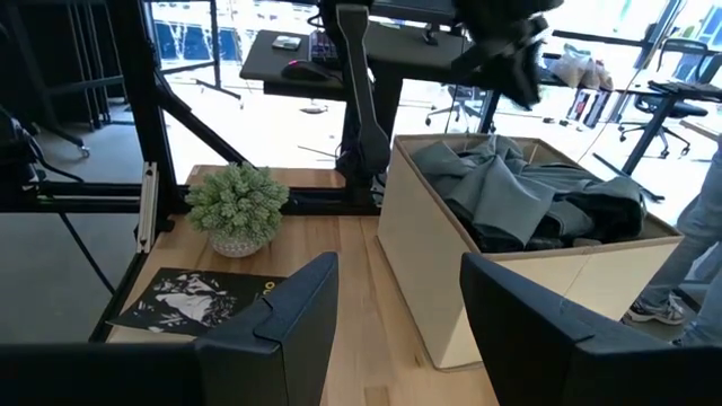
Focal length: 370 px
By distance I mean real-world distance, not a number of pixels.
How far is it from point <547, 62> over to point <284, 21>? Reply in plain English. Around 7.7 feet, point to point.
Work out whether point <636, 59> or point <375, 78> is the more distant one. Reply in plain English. Point <636, 59>, I'd say.
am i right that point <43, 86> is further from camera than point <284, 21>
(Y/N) N
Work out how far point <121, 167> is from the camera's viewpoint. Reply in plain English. 7.7 feet or so.
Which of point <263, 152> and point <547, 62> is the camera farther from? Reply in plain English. That's point <263, 152>.
